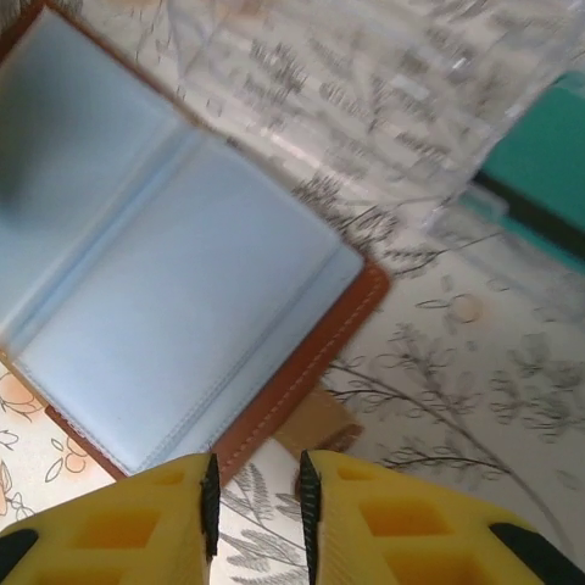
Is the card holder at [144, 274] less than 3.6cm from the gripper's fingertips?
no
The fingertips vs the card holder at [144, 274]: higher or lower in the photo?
lower
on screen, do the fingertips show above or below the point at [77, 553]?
above
